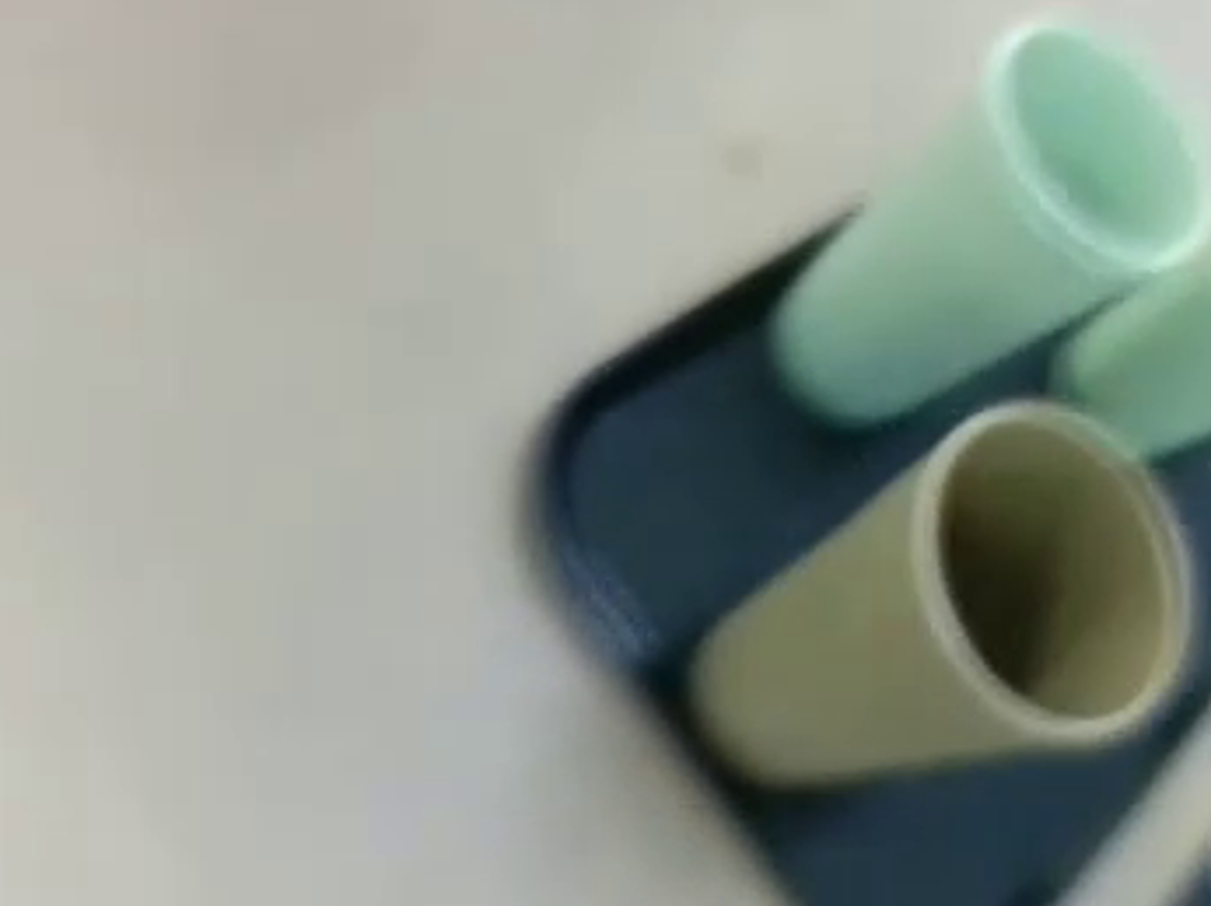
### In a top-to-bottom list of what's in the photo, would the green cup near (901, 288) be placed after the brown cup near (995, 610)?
no

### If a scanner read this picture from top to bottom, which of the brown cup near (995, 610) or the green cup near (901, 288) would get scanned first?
the green cup

